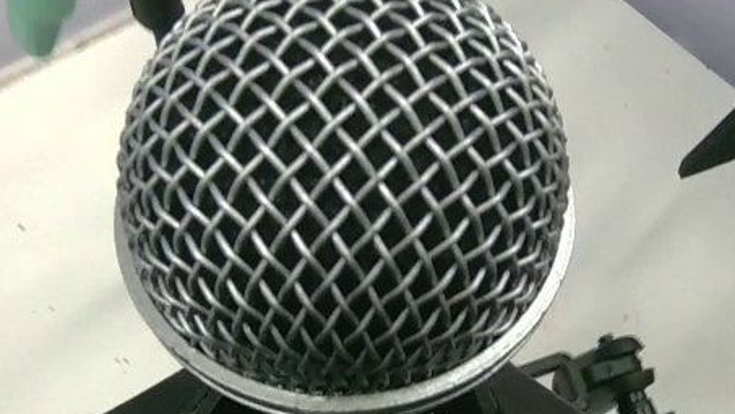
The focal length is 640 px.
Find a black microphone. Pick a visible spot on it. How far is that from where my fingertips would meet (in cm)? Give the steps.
Where the fingertips would meet: at (363, 330), depth ≈ 14.9 cm
Black microphone: at (344, 176), depth ≈ 6.7 cm
Ahead = object depth − fingertip depth = 6.7 − 14.9 = -8.2 cm
Right of the fingertips ≈ 0.2 cm
Down from the fingertips ≈ -2.6 cm
Distance = √(ahead² + right² + down²) = √((-8.2)² + 0.2² + (-2.6)²) = 8.6 cm
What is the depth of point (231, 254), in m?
0.070
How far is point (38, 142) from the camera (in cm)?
54.3
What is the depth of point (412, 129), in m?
0.067
